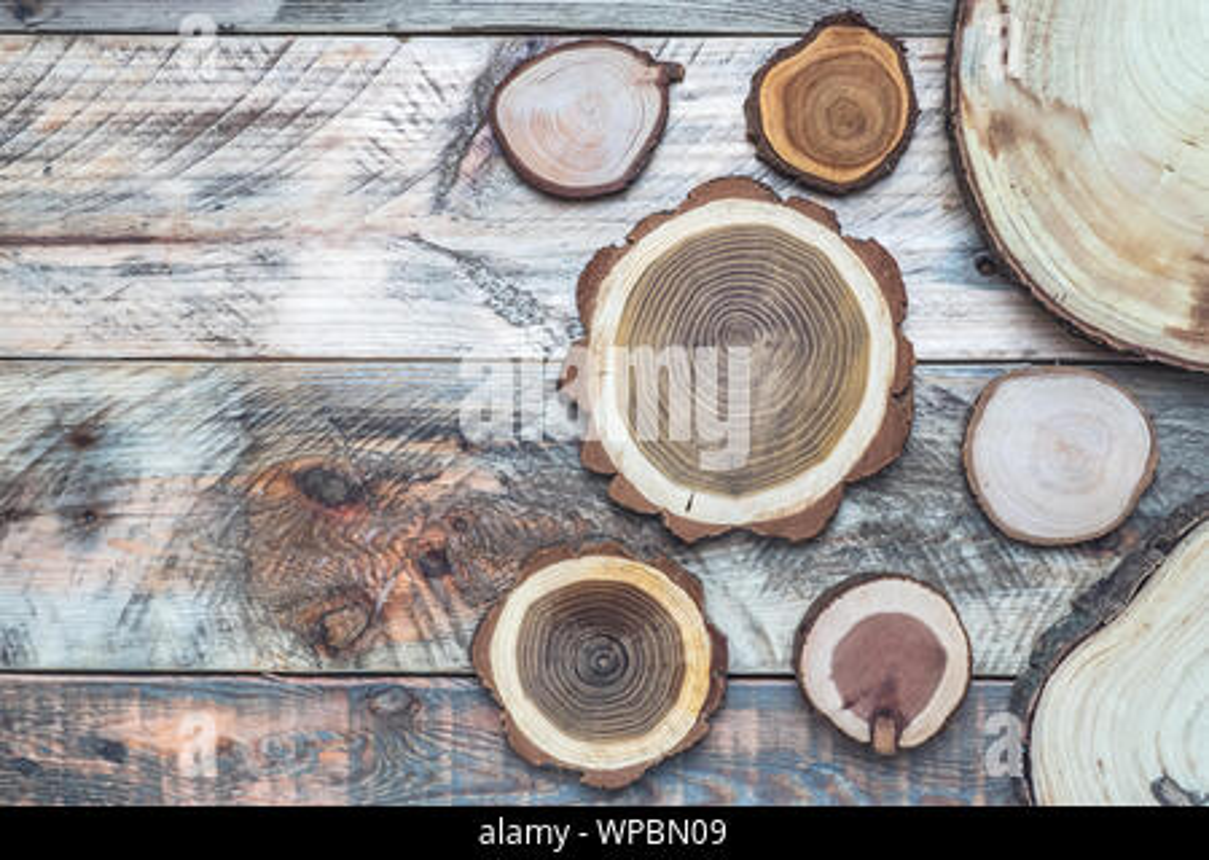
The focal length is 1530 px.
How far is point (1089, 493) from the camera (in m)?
0.518
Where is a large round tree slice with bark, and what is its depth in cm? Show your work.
Pixel: (742, 364)
Opposite edges: (715, 533), (767, 189)
Size in the image = sqrt((767 - 715)^2 + (533 - 189)^2) = 348 px
Physical size: about 11.8 cm
Depth = focal length * physical size / size in the image = 1530 * 11.8 / 348 = 51.9 cm
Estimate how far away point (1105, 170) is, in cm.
51.0
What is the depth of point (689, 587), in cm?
52.5
